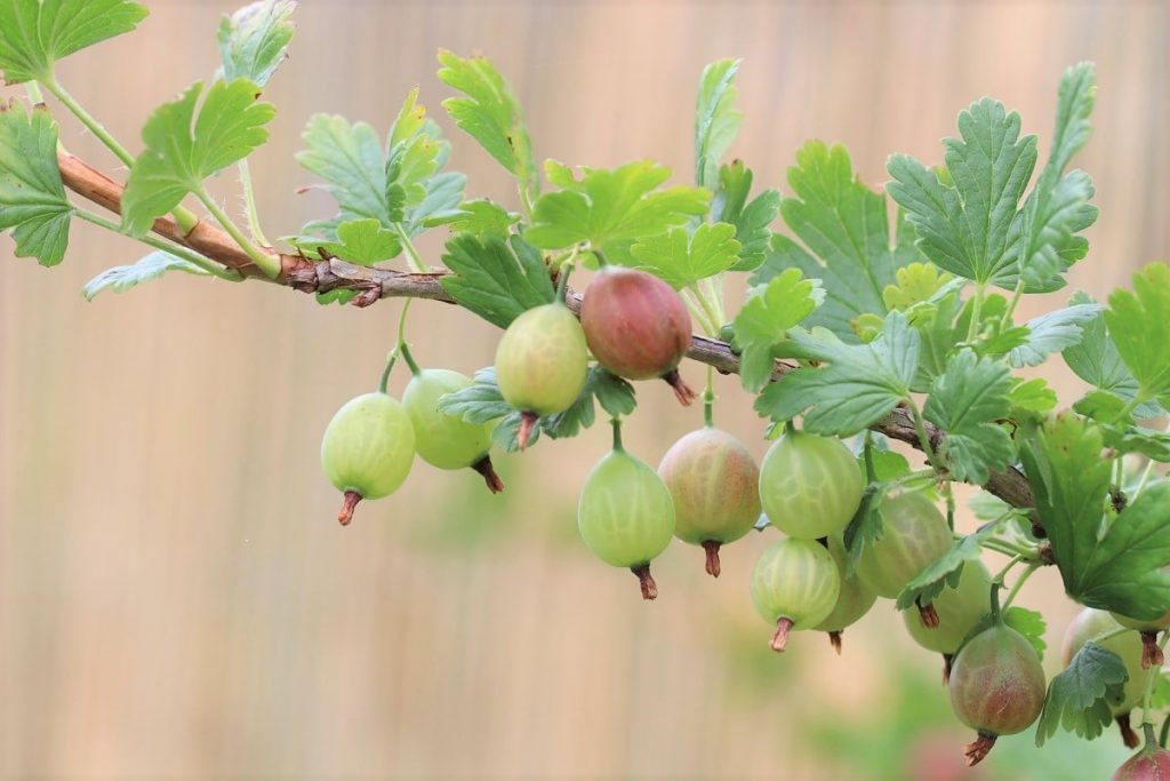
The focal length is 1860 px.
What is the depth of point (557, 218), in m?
0.278
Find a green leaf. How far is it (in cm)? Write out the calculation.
Pixel: (1059, 193)
Endpoints: (1038, 289), (1084, 62)
Size in the image = √((1084 − 1038)² + (289 − 62)²) = 232 px
Real size ≈ 3.6 cm
Depth = focal length × real size ÷ size in the image = 1860 × 3.6 ÷ 232 = 28.9 cm
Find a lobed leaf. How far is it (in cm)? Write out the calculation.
Pixel: (836, 239)
Endpoints: (814, 141), (856, 340)
Size in the image = √((856 − 814)² + (340 − 141)²) = 203 px
Real size ≈ 3.9 cm
Depth = focal length × real size ÷ size in the image = 1860 × 3.9 ÷ 203 = 35.7 cm
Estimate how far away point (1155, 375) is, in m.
0.309
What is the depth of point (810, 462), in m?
0.295
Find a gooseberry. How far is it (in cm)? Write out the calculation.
Pixel: (626, 515)
Endpoints: (615, 421), (644, 598)
Size in the image = √((644 − 615)² + (598 − 421)²) = 179 px
Real size ≈ 2.9 cm
Depth = focal length × real size ÷ size in the image = 1860 × 2.9 ÷ 179 = 30.1 cm
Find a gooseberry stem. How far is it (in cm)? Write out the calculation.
Pixel: (402, 341)
Endpoints: (406, 300), (411, 374)
Size in the image = √((411 − 406)² + (374 − 300)²) = 74 px
Real size ≈ 1.3 cm
Depth = focal length × real size ÷ size in the image = 1860 × 1.3 ÷ 74 = 32.7 cm
